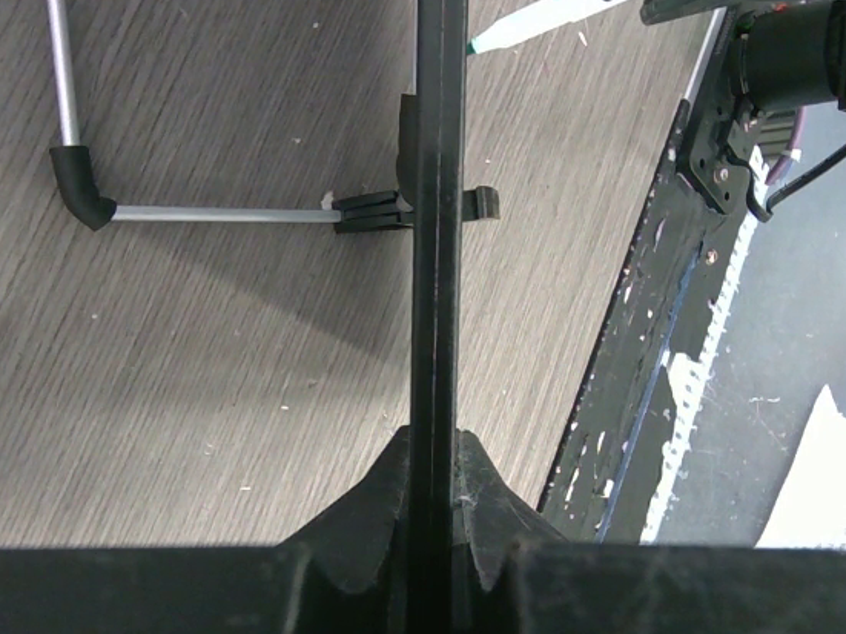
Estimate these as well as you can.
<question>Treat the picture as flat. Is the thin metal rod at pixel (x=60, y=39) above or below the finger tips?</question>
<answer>above</answer>
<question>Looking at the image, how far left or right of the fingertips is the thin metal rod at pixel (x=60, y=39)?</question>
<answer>113 millimetres to the left</answer>
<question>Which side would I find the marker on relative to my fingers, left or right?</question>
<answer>right</answer>
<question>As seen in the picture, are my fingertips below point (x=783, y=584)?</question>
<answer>no</answer>
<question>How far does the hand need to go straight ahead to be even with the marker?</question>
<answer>117 millimetres</answer>
